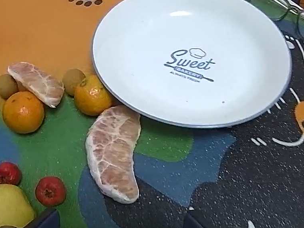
the white plate at (192,45) distance from lens: 32.2cm.
the peeled pomelo segment at (113,152) grasp width: 4.2cm.
depth to the peeled pomelo segment at (113,152): 25.8cm.
dist the peeled pomelo segment at (113,152) to the white plate at (192,45): 16.0cm.
